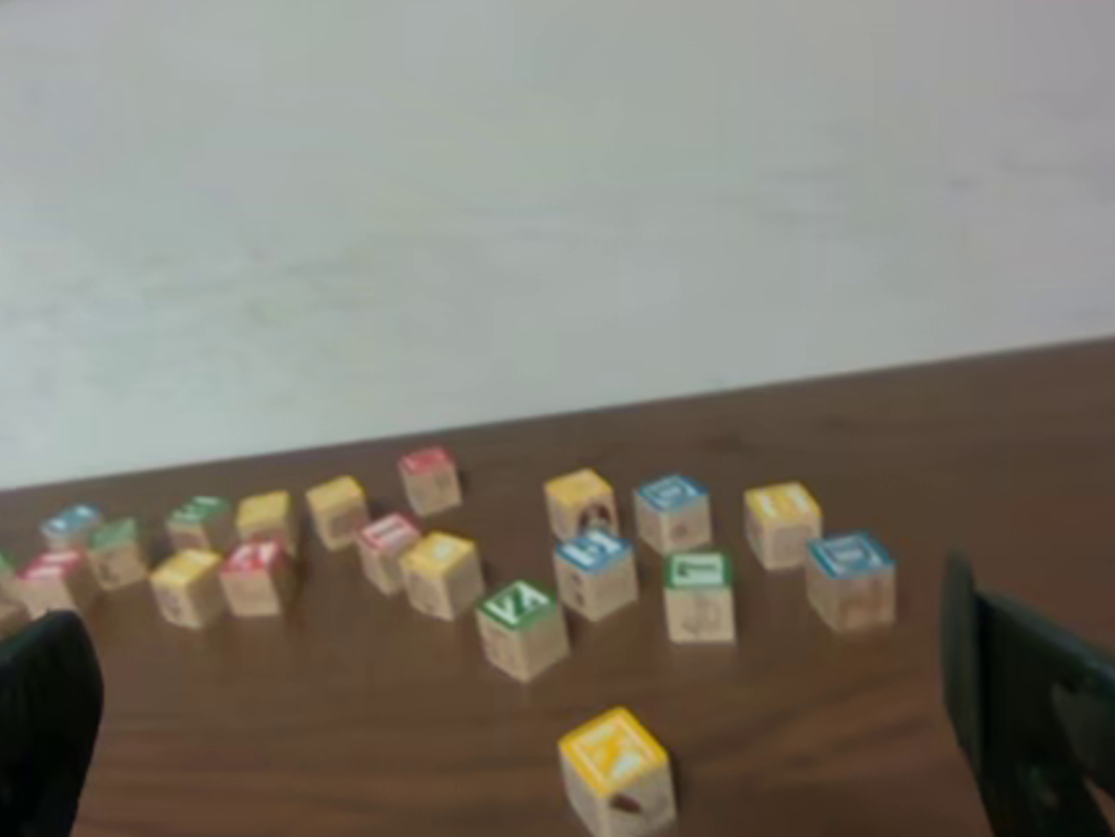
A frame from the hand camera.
If a depth map placed the red-edged block located at 55,580 at the distance where the yellow block located at 609,747 really is, would the mapped distance for the red-edged block located at 55,580 be too high or too low? Answer: too low
If this image were projected onto a thin translucent screen, which side of the red-edged block located at 55,580 would the yellow block located at 609,747 seem to be on, left or right, to someone standing behind the screen? Answer: left
With the origin at the red-edged block located at 55,580 and x increasing to the left in the image, is the yellow block located at 609,747's x coordinate positive or negative? Answer: negative
Cropping in from just one edge, from which edge, top or bottom, would the yellow block located at 609,747 survive longer than the green-edged block located at 518,604? Answer: top
